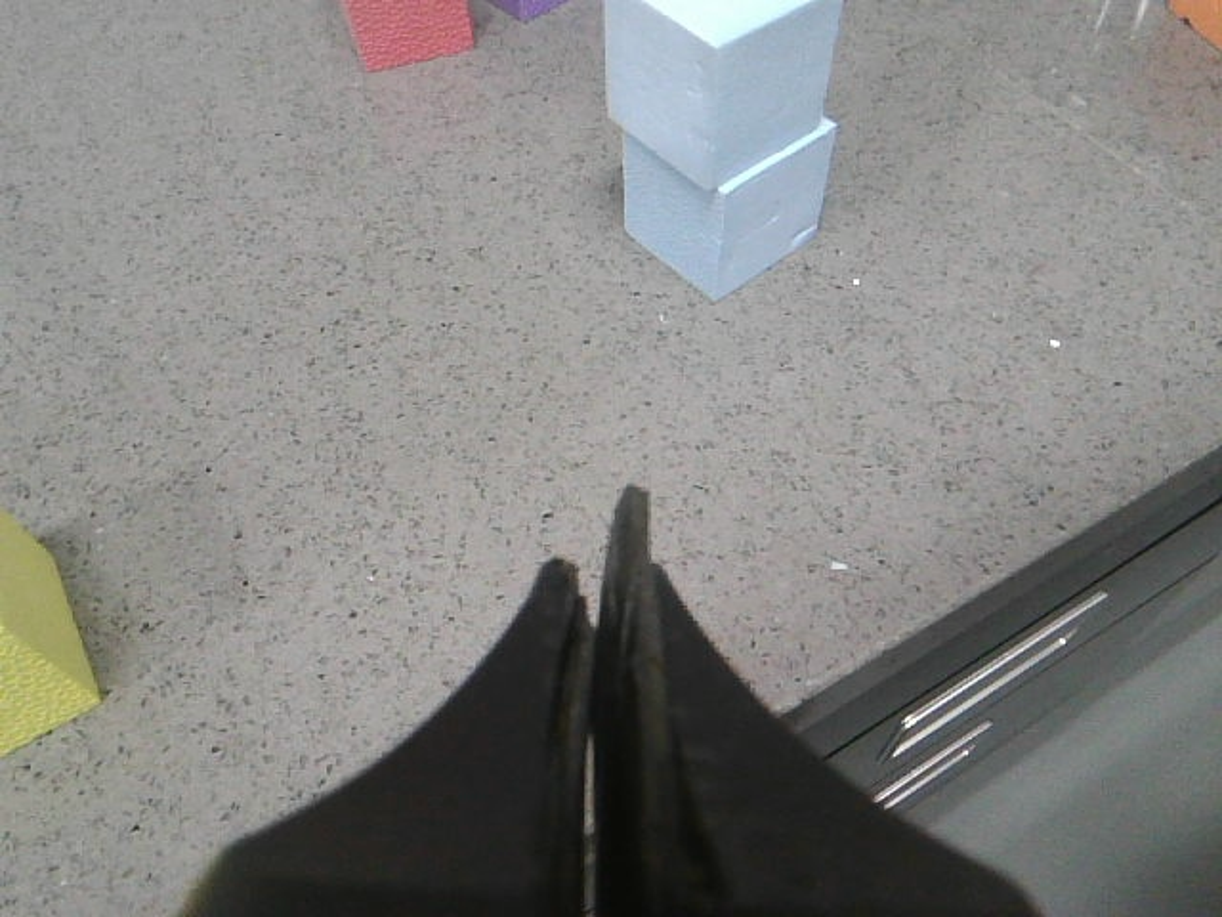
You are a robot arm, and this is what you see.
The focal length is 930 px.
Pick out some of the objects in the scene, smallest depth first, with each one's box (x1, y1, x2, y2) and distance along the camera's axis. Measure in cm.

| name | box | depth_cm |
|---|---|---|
| yellow block | [0, 510, 101, 755] | 27.6 |
| light blue cube | [605, 0, 842, 189] | 31.2 |
| light blue cube | [624, 118, 836, 300] | 36.4 |

